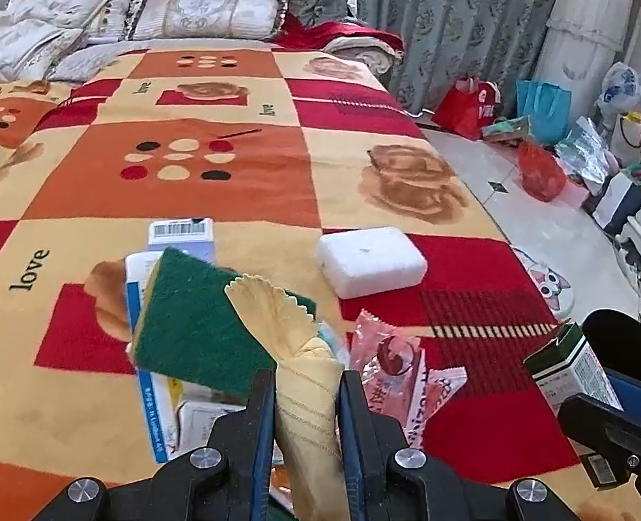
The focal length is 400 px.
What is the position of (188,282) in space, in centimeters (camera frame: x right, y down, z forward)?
(-6.9, 1.1, 20.4)

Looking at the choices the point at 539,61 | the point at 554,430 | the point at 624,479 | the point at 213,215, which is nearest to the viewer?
the point at 624,479

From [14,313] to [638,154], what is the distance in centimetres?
234.3

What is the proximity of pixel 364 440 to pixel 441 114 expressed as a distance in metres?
2.341

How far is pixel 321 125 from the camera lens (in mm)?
611

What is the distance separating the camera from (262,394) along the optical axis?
0.102 m

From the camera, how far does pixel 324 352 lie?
11.8cm

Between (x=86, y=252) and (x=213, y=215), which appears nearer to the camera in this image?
(x=86, y=252)

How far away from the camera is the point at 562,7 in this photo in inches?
65.26

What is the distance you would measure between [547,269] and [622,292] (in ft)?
2.267

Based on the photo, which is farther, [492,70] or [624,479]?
[492,70]

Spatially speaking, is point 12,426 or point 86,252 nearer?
point 12,426

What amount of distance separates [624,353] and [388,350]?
1.341 feet

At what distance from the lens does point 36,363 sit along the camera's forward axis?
0.778 feet

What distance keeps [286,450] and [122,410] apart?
179mm

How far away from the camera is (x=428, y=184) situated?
0.517 metres

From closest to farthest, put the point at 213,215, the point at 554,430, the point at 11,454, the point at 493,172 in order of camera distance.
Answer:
the point at 11,454 < the point at 554,430 < the point at 213,215 < the point at 493,172

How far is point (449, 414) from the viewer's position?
10.44 inches

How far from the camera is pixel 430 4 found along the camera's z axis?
181.0 cm

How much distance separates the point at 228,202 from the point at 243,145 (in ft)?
0.462

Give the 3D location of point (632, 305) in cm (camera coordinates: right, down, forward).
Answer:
(125.1, 15.2, 124.5)

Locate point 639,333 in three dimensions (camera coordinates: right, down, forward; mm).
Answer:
(426, 88, 403)

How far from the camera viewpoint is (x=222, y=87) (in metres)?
0.704
